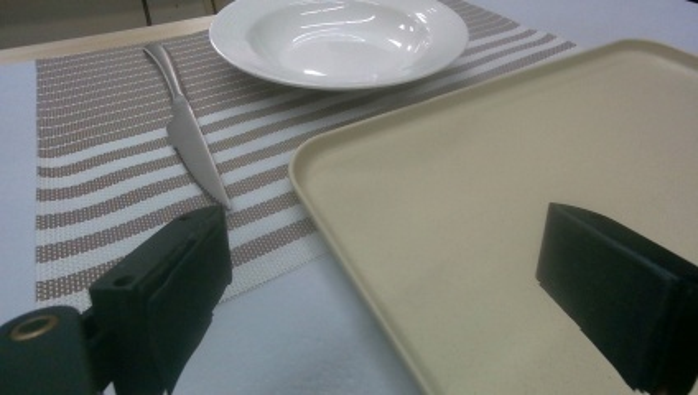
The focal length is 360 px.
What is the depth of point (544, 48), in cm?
34.5
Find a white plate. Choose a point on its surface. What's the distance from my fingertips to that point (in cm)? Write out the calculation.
Where the fingertips would meet: pixel (379, 221), depth ≈ 11.4 cm
White plate: pixel (321, 45), depth ≈ 32.9 cm
Ahead = object depth - fingertip depth = 32.9 - 11.4 = 21.5 cm
Right of the fingertips ≈ -3.5 cm
Down from the fingertips ≈ -14.8 cm
Straight-line distance = √(ahead² + right² + down²) = √(21.5² + (-3.5)² + (-14.8)²) = 26.3 cm
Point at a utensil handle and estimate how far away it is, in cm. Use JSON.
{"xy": [153, 50], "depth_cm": 31.6}
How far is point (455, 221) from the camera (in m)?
0.197
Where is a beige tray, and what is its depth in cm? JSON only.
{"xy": [427, 185], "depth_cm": 21.4}
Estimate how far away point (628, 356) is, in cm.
6.7
